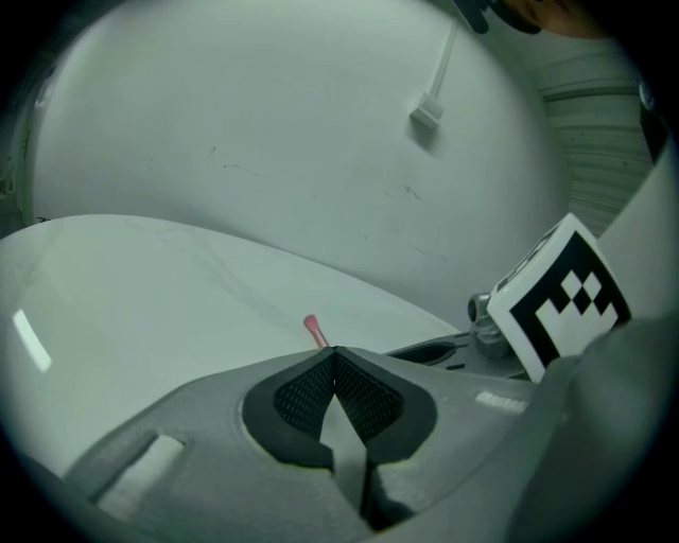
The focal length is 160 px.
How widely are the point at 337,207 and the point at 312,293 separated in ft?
0.85

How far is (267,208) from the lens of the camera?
40.7 centimetres

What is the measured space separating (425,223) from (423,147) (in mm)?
247

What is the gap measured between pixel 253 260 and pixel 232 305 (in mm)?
161

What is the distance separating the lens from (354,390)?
7.9cm

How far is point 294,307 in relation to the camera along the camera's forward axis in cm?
24.9

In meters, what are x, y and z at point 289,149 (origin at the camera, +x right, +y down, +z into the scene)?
(-0.127, -0.320, 0.357)

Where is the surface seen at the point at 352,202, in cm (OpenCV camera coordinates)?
(4.5, -19.2, 43.6)

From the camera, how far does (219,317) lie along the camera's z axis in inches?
6.44

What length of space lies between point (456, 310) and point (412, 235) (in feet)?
1.67

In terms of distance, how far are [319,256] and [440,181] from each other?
476 millimetres

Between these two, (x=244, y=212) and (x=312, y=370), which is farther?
(x=244, y=212)

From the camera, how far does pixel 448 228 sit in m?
0.51

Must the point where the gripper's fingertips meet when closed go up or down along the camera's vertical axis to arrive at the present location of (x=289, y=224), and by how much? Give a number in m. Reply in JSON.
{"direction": "up", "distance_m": 0.180}

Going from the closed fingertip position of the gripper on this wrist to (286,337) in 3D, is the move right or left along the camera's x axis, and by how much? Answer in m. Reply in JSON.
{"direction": "left", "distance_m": 0.070}

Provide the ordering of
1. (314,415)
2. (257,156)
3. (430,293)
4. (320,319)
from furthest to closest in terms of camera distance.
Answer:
(430,293) → (257,156) → (320,319) → (314,415)

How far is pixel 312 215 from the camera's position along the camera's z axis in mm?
434

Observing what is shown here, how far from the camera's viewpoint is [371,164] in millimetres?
402

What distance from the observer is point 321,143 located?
0.36 metres

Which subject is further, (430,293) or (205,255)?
(430,293)

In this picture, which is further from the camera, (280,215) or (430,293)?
(430,293)

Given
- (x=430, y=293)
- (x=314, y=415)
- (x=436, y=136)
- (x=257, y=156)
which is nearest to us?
(x=314, y=415)

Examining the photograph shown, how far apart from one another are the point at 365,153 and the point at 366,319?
1.422 feet

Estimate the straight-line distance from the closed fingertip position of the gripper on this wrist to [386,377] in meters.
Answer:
0.05

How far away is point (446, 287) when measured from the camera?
612 millimetres

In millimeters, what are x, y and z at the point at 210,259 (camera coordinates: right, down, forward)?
(-239, -19, 257)

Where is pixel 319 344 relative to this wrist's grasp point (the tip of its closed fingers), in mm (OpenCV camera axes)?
(-30, 42, 82)
